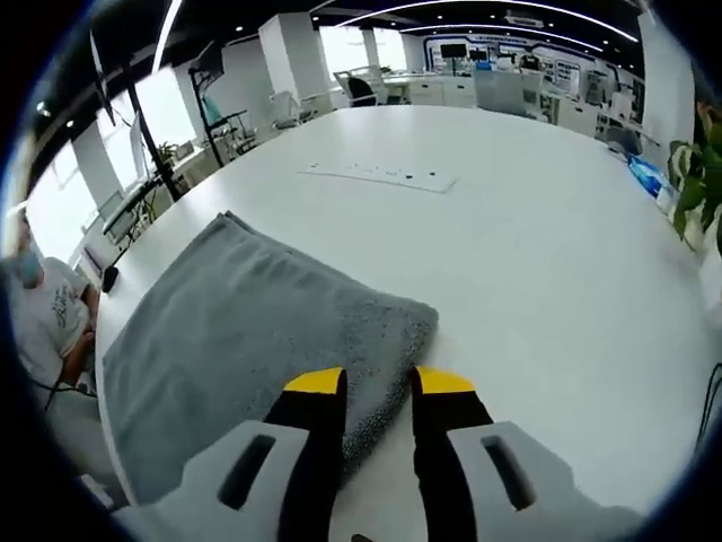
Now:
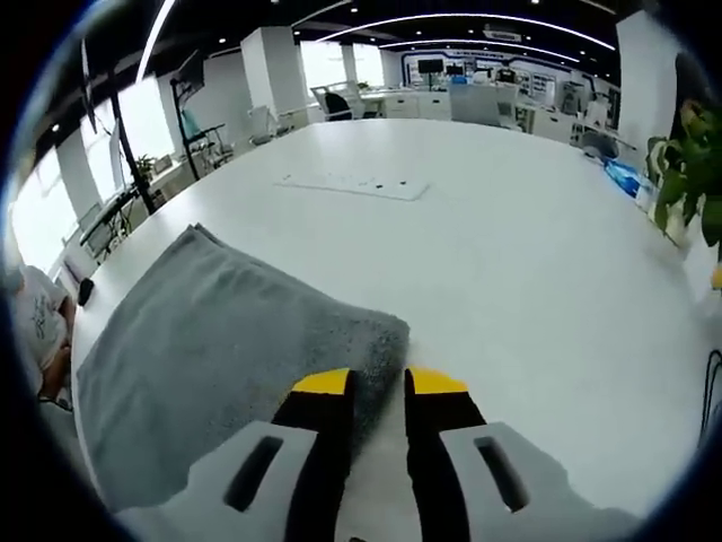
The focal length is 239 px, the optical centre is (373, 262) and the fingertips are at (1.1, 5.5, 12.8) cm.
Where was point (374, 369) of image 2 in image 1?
[405, 352]
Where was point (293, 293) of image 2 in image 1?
[329, 281]
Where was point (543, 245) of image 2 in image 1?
[563, 242]
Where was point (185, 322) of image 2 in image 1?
[222, 309]
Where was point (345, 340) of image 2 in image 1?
[380, 326]
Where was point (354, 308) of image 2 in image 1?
[388, 296]
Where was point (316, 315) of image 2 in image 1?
[352, 303]
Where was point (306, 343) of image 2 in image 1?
[342, 331]
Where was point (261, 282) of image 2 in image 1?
[296, 271]
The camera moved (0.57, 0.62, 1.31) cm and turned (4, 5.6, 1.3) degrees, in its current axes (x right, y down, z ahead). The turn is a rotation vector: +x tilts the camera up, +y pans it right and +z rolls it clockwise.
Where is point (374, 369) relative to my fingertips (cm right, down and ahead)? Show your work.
In image 1: (405, 352)
Lens distortion: small
Without the rotation = (405, 352) rotated by (-4, -5.6, -1.3) degrees = (384, 370)
Parallax in x = 384 - 374 = 10 px
Pixels from centre = 384 - 373 = 11 px
Depth = (focal length × move right - pixels from centre × move ahead) / parallax = (239 × 0.57 - 11 × 1.31) / 10 = (136.23 - 14.41) / 10 = 121.82 / 10 = 12.2 cm
Right of the camera ≈ 0.1 cm
Down from the camera ≈ 5.9 cm
From the fingertips = (right, down, depth) - fingertips = (0.1, 5.9, 12.2) - (1.1, 5.5, 12.8) = (-1.0, 0.4, -0.6) cm
Would the fingertips close on that exact spot? yes
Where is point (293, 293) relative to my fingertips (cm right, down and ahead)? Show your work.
In image 1: (329, 281)
Lens distortion: too large to triangulate
Depth by eye ≈ 17.4 cm
Right of the camera ≈ -6.1 cm
Down from the camera ≈ 2.3 cm
From the fingertips = (right, down, depth) - fingertips = (-6.1, 2.3, 17.4) - (1.1, 5.5, 12.8) = (-7.2, -3.2, 4.6) cm
Would the fingertips close on that exact spot? no
